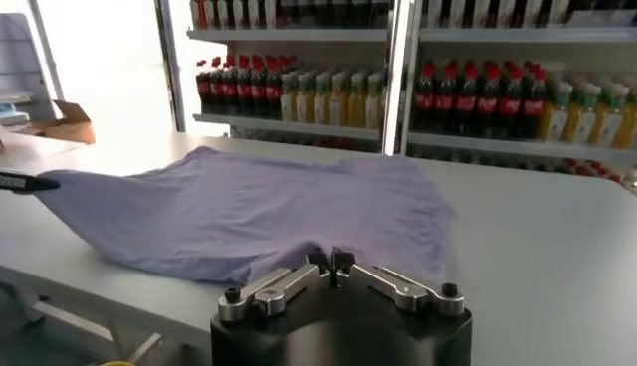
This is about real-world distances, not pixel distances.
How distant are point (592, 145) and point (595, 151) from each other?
0.027m

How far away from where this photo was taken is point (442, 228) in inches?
18.95

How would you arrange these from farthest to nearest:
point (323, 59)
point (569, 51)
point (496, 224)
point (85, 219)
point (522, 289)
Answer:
point (323, 59), point (569, 51), point (496, 224), point (85, 219), point (522, 289)

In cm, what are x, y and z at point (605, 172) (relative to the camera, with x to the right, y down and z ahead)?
(103.0, -5.2, 118.9)

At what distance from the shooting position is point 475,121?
1.180m

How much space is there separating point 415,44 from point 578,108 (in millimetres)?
565

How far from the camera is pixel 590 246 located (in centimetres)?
45.0

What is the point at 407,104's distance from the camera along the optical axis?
1189 mm

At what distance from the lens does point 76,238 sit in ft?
1.519

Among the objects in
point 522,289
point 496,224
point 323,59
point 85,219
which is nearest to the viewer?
point 522,289

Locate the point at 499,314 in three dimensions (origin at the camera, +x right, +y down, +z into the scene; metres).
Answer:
(0.183, 0.132, 0.339)

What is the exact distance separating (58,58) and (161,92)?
3.511 ft

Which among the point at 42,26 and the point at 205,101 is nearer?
the point at 205,101

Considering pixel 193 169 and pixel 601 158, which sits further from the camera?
pixel 601 158

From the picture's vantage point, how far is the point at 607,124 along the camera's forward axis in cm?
103.6

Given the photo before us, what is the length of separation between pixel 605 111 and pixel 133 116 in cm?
286.0

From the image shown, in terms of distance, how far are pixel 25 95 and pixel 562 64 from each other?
12.347 ft

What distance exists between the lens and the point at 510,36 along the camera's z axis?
105.0 centimetres

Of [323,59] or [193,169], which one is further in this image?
[323,59]

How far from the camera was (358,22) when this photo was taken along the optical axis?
1.231 metres

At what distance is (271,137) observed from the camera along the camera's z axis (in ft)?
5.609

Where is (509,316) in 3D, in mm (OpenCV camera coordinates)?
(192, 133, 336)

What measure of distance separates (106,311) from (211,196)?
0.255 m
